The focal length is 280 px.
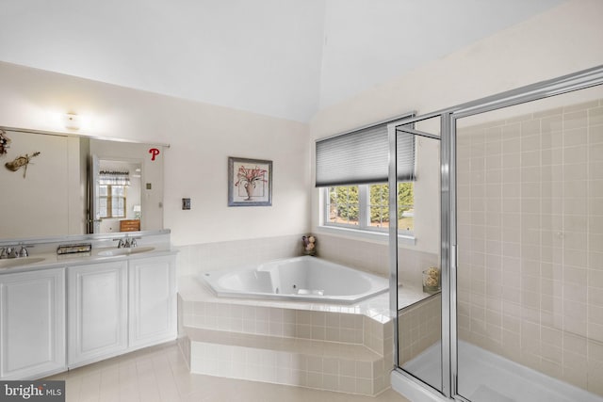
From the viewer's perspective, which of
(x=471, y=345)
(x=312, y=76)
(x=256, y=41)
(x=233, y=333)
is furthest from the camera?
(x=312, y=76)

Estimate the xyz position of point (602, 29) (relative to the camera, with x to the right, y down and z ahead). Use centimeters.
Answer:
(169, -96, 159)

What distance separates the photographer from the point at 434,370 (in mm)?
1800

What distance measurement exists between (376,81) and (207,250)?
2.46 m

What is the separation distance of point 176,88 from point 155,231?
54.4 inches

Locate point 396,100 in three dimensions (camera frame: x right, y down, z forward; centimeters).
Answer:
(90, -96, 270)

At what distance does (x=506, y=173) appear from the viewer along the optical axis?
6.07 ft

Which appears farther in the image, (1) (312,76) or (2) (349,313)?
(1) (312,76)

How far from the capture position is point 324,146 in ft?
11.6

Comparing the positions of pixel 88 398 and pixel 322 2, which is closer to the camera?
pixel 88 398

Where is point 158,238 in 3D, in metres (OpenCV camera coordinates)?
(-1.38, 0.36, 2.73)

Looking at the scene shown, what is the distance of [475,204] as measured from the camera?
1897 millimetres

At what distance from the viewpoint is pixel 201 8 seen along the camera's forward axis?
2258mm

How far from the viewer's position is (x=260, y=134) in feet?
11.0

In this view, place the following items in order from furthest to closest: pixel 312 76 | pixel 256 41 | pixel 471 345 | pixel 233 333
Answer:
pixel 312 76
pixel 256 41
pixel 233 333
pixel 471 345

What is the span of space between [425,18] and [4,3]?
2.95 metres

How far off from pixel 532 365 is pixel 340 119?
2.71 meters

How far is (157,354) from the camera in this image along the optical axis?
229 cm

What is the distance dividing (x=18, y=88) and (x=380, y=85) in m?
3.06

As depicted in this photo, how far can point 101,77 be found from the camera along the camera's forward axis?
2.42 metres

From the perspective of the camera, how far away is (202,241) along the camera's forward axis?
2.98m

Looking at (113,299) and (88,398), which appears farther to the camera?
(113,299)

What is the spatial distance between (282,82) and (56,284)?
8.76 feet
